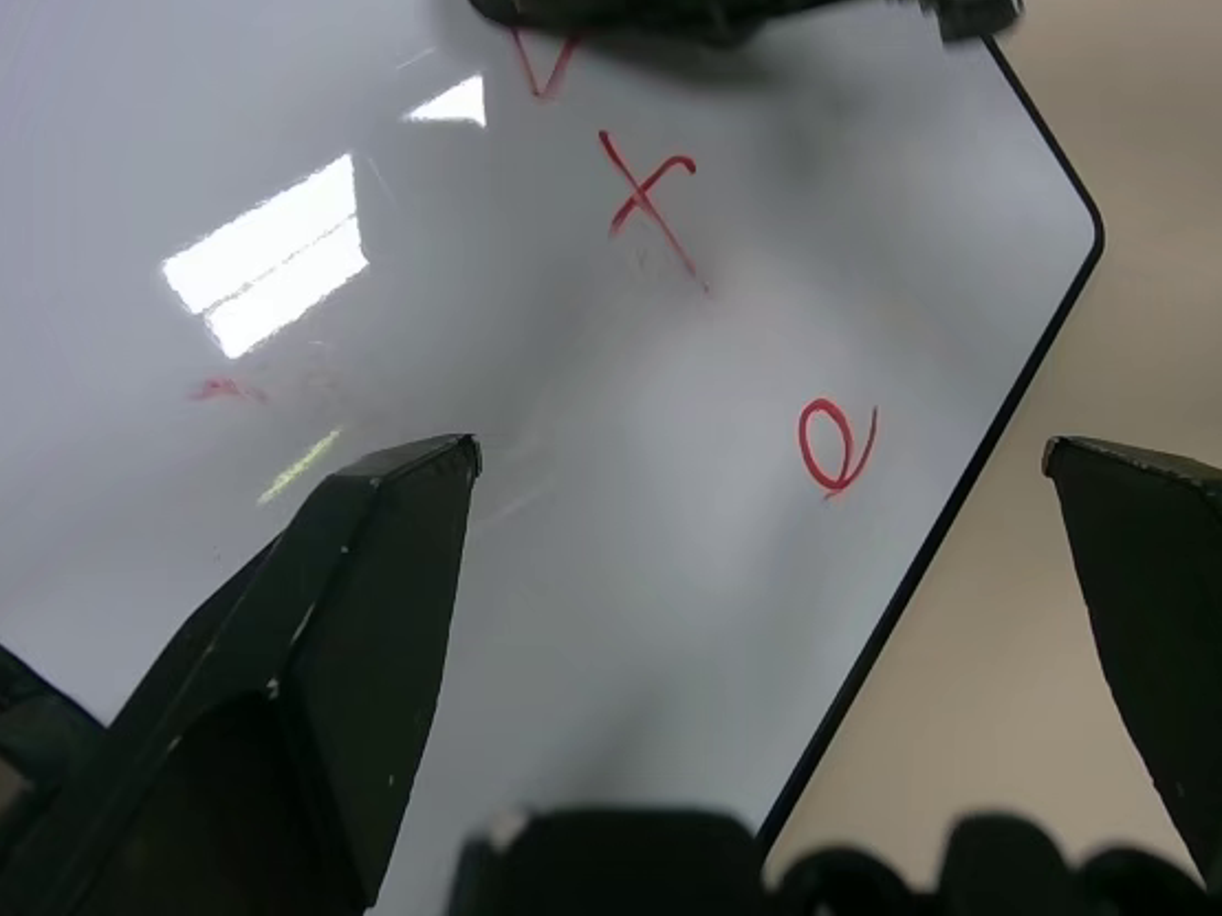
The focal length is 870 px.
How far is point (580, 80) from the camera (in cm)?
19.2
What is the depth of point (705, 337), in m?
0.20
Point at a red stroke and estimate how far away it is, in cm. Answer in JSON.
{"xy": [835, 485], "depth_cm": 21.4}
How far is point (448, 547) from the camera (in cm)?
9.2
